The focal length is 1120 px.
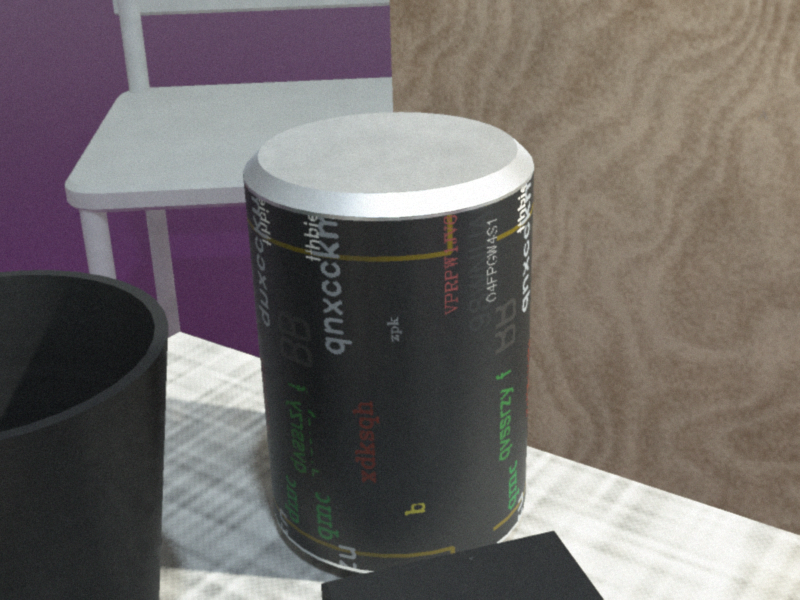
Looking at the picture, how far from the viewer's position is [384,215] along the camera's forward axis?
0.830 ft

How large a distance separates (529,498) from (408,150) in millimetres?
115

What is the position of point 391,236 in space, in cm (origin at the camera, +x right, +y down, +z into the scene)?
(-0.2, -1.4, 25.5)

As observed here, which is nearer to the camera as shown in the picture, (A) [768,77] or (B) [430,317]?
(B) [430,317]

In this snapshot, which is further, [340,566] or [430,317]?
[340,566]

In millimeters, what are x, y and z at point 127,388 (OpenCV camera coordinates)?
(-55, 18, 227)

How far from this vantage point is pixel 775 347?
479mm

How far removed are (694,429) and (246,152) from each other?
865mm

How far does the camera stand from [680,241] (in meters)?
0.49

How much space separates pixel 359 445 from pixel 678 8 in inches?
10.15

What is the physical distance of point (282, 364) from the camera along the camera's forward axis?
11.18 inches

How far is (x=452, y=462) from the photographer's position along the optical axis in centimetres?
28.5

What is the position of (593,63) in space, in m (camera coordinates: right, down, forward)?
(0.083, -0.101, 0.478)

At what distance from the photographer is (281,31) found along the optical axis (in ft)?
13.22

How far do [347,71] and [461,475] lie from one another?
3282 millimetres

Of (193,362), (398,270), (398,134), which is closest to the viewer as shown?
(398,270)

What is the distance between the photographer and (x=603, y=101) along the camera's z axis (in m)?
0.48

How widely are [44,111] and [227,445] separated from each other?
3010 millimetres

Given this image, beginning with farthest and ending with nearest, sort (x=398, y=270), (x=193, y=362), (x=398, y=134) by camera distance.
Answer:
(x=193, y=362) → (x=398, y=134) → (x=398, y=270)

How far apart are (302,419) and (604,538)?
0.311 feet

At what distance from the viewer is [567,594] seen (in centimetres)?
19.0

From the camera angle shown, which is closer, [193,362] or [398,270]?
[398,270]

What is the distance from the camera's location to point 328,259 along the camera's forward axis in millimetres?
260
